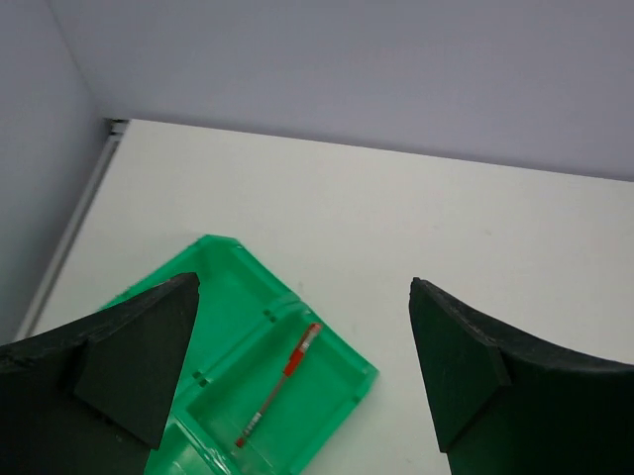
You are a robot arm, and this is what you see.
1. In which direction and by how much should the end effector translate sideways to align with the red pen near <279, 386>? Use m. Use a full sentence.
The lateral shift required before the jaws line up with the red pen near <279, 386> is 0.034 metres left.
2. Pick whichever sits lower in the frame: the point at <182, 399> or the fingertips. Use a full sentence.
The point at <182, 399> is lower in the frame.
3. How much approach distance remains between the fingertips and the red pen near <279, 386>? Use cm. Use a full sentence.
Depth-wise, along the approach, the red pen near <279, 386> lies in front of the fingers by 5.9 centimetres.
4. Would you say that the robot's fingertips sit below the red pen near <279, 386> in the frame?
No.
